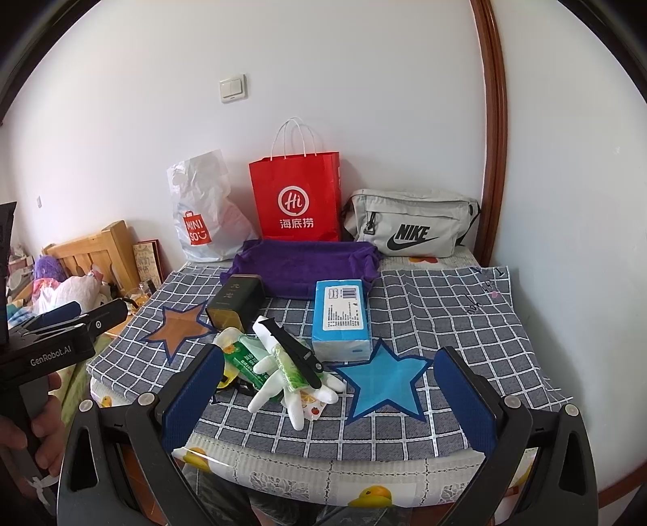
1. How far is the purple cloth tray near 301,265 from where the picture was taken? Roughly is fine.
It's 659 mm away.
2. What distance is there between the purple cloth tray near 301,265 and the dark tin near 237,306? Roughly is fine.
It comes to 254 mm.
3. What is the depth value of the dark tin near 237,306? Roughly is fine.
440 mm.
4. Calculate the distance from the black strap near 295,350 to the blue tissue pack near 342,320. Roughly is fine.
About 93 mm.
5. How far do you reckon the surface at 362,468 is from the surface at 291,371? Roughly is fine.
Looks like 169 mm.
